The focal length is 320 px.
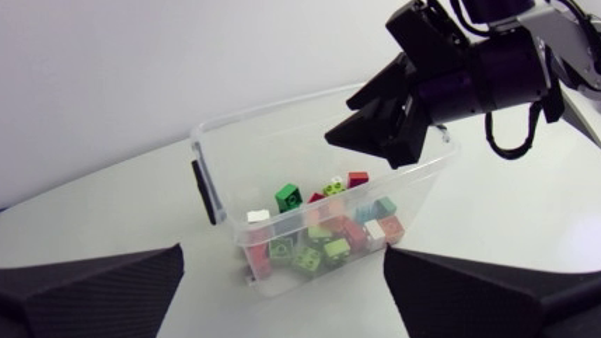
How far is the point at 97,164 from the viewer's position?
586 mm

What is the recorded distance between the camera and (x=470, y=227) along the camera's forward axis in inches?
18.33

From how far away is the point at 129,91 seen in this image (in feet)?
1.780

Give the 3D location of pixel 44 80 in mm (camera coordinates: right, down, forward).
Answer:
(-468, -166, 427)

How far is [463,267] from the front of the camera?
0.068 m

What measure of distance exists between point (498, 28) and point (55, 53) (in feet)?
2.073

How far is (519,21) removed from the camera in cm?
15.9

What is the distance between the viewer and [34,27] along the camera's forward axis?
36.3cm

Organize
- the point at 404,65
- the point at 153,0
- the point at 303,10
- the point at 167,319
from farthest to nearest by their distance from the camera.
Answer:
the point at 303,10, the point at 153,0, the point at 167,319, the point at 404,65

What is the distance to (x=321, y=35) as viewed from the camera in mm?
695

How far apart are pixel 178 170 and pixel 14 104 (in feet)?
1.214

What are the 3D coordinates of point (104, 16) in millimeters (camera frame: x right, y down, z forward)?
(-340, -271, 433)

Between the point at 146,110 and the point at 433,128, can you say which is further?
the point at 146,110

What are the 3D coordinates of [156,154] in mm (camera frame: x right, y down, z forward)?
(-301, -30, 616)

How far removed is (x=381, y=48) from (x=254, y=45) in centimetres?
37.4

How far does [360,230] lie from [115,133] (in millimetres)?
519

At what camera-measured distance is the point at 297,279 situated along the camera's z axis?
0.383m

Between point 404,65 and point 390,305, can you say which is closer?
point 404,65

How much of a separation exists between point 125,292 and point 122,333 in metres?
0.011

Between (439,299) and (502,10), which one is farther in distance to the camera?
(502,10)

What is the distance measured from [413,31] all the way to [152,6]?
0.480 metres

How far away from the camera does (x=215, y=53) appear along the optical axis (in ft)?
1.950

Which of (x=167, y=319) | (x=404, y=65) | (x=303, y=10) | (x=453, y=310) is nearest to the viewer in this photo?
(x=453, y=310)
